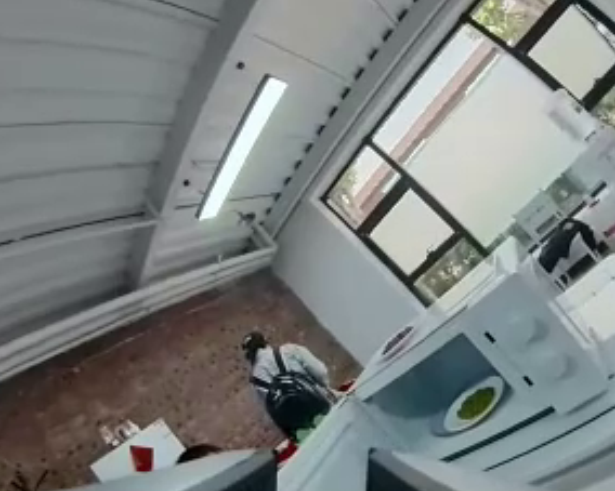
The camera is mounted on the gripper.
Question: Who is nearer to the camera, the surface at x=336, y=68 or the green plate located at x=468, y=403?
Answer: the green plate located at x=468, y=403

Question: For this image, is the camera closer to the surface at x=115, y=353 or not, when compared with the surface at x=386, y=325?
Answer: yep

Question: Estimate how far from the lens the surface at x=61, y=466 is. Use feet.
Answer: ~5.6ft

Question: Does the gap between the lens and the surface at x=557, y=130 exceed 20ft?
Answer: nope

